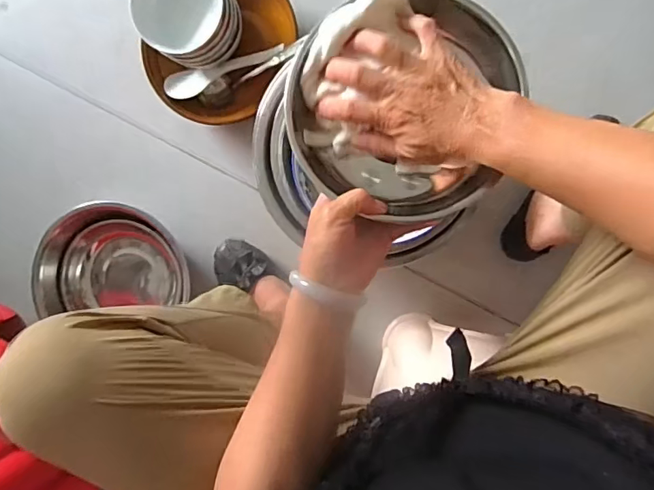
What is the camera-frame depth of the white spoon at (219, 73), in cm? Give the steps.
Edge pixels: (162, 90), (295, 53)
Physical size parallel to the image plane ~ 21.4 cm
Size in pixels = sqrt((295 - 162)**2 + (90 - 53)**2) = 138 px
Focal length ~ 490 px
Distance from the camera = focal length * physical size / size in pixels = 490 * 21.4 / 138 = 76.0 cm
